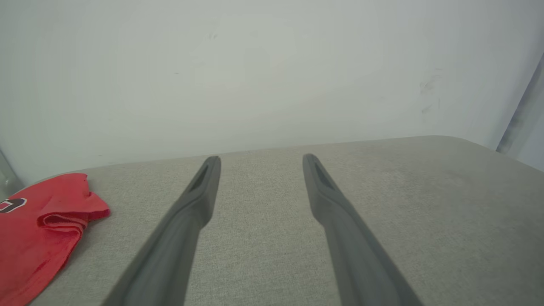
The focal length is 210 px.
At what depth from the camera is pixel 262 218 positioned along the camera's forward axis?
0.28m

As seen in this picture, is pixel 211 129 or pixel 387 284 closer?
pixel 387 284

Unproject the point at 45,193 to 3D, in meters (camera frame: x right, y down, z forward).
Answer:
(-0.350, 0.071, 0.303)

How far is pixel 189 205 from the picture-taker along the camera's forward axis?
0.07 metres

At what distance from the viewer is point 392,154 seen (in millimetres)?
459

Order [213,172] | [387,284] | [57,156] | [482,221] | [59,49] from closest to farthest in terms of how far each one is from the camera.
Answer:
[387,284] < [213,172] < [482,221] < [59,49] < [57,156]

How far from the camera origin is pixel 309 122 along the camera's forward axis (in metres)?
0.69

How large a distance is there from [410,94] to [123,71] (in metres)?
0.89

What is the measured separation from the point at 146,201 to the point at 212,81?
377 millimetres

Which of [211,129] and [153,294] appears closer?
[153,294]

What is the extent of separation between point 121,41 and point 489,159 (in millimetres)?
919

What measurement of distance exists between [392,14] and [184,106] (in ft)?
2.17

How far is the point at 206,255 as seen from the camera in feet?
0.76

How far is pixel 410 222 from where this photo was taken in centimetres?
27.3

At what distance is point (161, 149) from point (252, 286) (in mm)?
550

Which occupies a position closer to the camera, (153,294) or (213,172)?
(153,294)

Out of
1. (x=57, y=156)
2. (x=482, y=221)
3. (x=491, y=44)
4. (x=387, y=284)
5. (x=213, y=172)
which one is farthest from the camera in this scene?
(x=491, y=44)

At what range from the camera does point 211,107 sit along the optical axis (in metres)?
0.61

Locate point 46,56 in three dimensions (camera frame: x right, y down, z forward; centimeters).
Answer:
(-55.4, -22.5, 47.7)

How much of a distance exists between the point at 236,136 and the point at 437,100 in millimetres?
746

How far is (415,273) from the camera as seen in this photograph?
215 mm

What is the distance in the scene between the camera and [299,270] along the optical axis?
219mm

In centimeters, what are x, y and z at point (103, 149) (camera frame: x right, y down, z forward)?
(-49.5, 0.6, 60.2)
